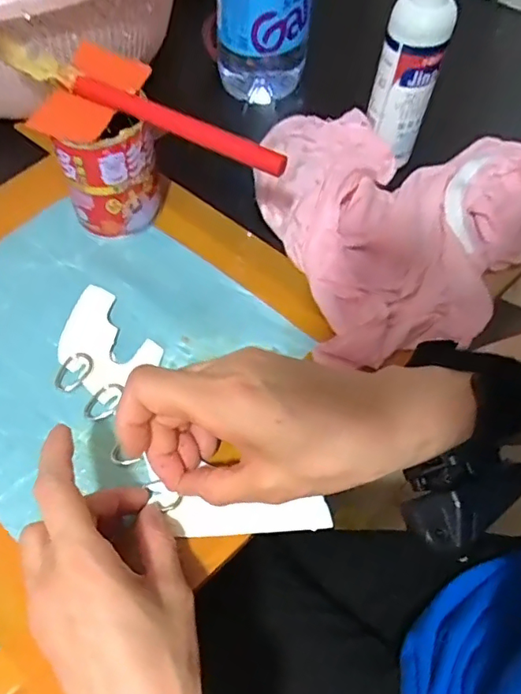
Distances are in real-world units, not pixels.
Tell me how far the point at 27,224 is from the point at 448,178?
30.0cm

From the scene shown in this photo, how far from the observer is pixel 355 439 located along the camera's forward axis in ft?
0.74

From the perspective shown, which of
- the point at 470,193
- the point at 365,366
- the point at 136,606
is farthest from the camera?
the point at 470,193

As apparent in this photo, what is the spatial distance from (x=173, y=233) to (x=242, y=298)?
0.270 ft

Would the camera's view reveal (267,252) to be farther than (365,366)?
Yes

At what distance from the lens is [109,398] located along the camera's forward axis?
12.43 inches

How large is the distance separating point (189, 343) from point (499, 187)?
0.24 meters

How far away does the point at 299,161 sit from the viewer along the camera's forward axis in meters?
0.41

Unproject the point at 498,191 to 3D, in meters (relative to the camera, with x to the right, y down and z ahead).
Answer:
(0.156, -0.092, 0.424)

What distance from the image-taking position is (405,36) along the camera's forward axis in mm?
400

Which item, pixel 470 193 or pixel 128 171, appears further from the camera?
pixel 470 193

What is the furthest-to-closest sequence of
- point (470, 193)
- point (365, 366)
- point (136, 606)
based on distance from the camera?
point (470, 193) → point (365, 366) → point (136, 606)

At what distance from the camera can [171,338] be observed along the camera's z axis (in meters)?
0.35

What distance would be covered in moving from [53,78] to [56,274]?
0.376 feet

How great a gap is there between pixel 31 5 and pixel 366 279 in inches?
11.19

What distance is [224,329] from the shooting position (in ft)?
1.17

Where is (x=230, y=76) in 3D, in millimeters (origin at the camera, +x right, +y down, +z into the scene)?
(-33, -201, 498)

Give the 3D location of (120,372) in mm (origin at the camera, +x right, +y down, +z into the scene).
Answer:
(-92, 20, 330)

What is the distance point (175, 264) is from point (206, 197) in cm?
6.8

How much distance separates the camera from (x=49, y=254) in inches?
15.33

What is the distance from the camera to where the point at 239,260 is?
39.9 cm

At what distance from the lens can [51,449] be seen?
230mm
